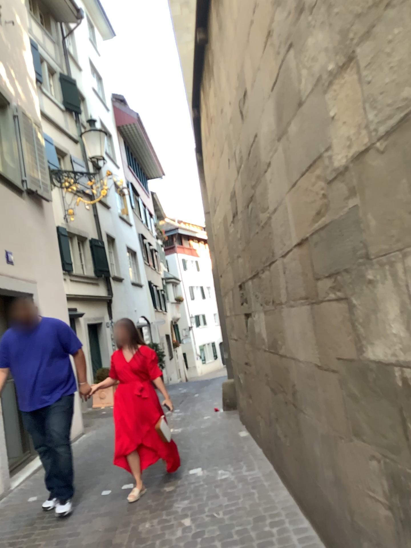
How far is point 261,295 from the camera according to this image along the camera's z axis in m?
3.42

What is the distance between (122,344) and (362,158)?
323 centimetres

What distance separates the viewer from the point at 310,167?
6.36ft

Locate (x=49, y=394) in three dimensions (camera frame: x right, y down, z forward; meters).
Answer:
(-1.33, 1.07, 3.85)

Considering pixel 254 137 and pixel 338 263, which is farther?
pixel 254 137

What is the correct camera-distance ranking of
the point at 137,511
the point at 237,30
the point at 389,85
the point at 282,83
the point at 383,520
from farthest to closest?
the point at 137,511 > the point at 237,30 > the point at 282,83 > the point at 383,520 > the point at 389,85

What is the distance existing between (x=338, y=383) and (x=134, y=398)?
2575mm

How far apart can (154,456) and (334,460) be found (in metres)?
2.44

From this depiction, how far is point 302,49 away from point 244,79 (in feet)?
4.16

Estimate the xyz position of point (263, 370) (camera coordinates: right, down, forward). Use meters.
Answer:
(0.49, 0.84, 3.73)

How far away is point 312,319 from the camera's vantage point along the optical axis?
2.18 m

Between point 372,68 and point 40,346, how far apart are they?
133 inches

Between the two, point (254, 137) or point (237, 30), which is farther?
point (237, 30)

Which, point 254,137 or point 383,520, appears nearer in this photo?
point 383,520

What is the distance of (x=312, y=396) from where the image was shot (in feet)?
7.68

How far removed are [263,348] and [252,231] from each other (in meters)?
0.95

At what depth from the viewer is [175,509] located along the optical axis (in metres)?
3.35

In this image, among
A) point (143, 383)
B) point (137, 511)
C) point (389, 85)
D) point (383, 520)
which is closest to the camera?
point (389, 85)

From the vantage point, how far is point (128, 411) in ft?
13.5

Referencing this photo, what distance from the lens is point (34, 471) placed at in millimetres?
4762

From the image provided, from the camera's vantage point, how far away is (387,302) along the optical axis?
1442 millimetres

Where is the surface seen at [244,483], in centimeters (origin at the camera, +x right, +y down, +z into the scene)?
(31, 170, 356)

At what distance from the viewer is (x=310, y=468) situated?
2.48m
